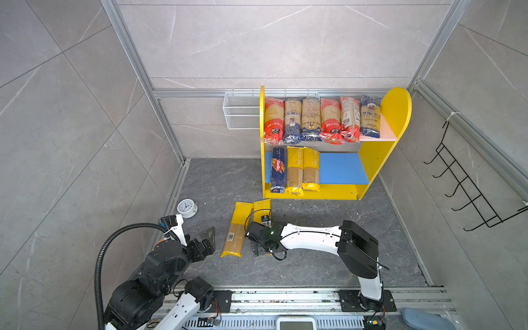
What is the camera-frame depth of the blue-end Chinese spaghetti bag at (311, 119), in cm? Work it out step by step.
Edge pixels: (301, 119), (321, 119)
True span ~ 7.5 cm
Apparent span = 321 - 301 = 20 px
Focal length ~ 200 px
Depth = focal length * true span / apparent span = 200 * 7.5 / 20 = 75.0 cm
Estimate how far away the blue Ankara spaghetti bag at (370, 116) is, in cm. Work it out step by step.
Edge pixels: (360, 116), (381, 116)
True span ~ 7.9 cm
Apparent span = 381 - 360 = 21 px
Depth = focal length * true span / apparent span = 200 * 7.9 / 21 = 75.2 cm
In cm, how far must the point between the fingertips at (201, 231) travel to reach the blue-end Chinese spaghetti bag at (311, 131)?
50.2
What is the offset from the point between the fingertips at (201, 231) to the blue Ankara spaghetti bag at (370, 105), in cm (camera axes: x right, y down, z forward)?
63.4, -46.6, 18.0
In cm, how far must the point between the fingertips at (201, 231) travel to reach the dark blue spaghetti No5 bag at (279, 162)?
48.1
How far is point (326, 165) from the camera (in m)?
0.997
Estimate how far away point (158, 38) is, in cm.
77.5
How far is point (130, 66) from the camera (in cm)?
81.6
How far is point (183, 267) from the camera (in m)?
0.496
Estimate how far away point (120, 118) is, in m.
0.761
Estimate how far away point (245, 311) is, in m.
0.740
